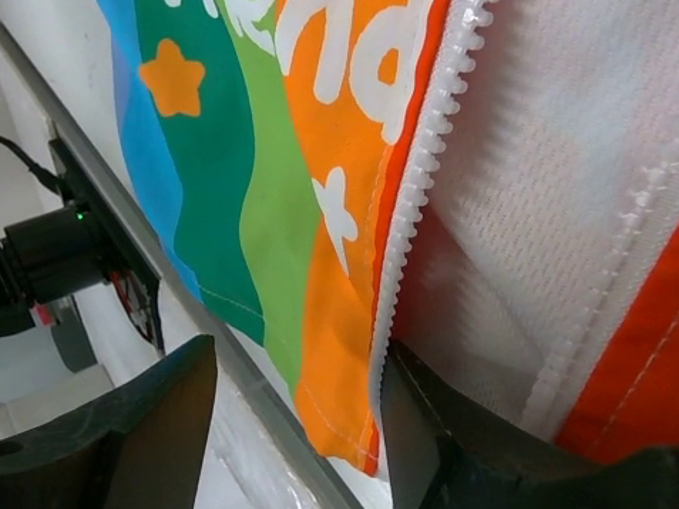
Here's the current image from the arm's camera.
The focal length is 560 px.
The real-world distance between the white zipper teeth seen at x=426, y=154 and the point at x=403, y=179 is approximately 0.3 inches.
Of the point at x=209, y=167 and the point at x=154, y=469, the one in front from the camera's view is the point at x=154, y=469.
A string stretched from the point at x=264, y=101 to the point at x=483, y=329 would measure 3.1 inches.
